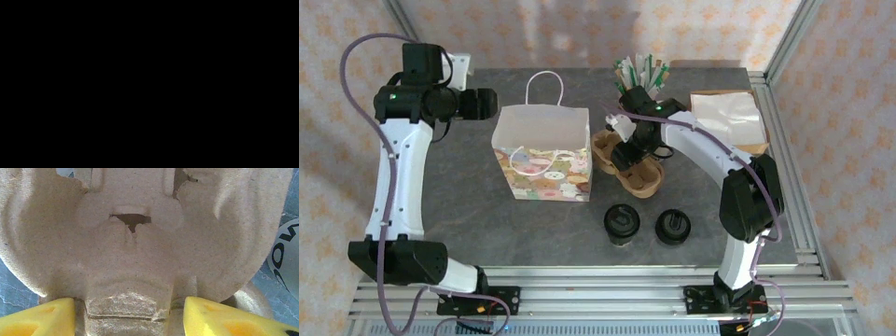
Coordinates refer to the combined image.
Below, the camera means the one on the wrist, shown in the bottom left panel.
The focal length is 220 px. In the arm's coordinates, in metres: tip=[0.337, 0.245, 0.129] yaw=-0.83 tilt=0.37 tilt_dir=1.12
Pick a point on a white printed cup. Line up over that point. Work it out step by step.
White printed cup: at (291, 254)
Spot straight below the gripper: (129, 307)
Offset right in the image ~ 0.100 m
Offset up in the image ~ 0.007 m
Image right, in the arm's axes = (cos(yaw), sin(yaw)) = (cos(-0.83), sin(-0.83)) = (0.675, -0.738)
Image up, in the arm's axes = (-sin(yaw), cos(yaw)) = (0.738, 0.675)
Move = offset right * image right + offset up * image up = 0.100 * (0.675, -0.738) + 0.007 * (0.738, 0.675) = (0.073, -0.069) m
Target = tip + move = (0.337, 0.245) + (0.073, -0.069) = (0.410, 0.176) m
Distance to move = sqrt(0.073**2 + (-0.069)**2) = 0.100 m
Lined up before moving (within 0.02 m)? 0.100 >= 0.02, so no
